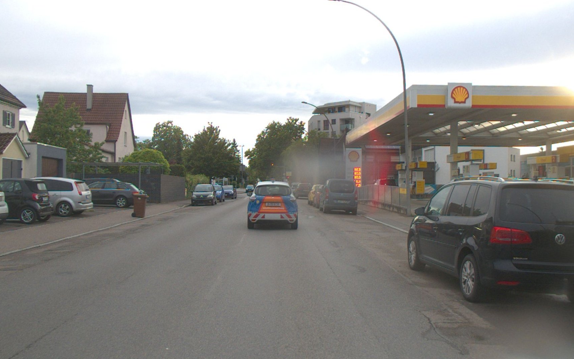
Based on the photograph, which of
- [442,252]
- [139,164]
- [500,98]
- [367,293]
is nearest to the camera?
[367,293]

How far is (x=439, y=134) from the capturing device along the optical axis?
142 feet

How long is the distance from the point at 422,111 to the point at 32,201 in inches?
800

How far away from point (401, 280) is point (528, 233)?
8.09 ft

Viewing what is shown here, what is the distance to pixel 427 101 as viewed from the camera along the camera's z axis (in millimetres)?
27112

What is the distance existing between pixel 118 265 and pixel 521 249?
24.6 ft

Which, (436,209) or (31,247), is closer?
(436,209)

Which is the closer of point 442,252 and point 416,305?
point 416,305

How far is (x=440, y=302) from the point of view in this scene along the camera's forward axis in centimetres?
709

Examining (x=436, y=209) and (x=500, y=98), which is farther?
(x=500, y=98)

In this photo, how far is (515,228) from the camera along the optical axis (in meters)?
6.64

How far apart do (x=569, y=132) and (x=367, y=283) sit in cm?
3893

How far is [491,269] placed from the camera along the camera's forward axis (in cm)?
694

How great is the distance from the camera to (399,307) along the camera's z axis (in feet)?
22.7

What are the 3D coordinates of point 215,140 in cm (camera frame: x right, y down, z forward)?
(-951, -498, 7189)

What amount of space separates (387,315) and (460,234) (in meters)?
1.96

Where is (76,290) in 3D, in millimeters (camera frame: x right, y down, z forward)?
(-3188, 1594, 8163)

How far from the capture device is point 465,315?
6.52 m

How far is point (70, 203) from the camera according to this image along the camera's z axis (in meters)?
22.8

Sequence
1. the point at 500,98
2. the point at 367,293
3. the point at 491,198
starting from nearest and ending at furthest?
the point at 491,198, the point at 367,293, the point at 500,98

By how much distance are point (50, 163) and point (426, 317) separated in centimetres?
3004

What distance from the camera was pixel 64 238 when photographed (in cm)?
1604

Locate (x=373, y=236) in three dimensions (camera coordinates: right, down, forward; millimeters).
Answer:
(2621, 1642, 16380)
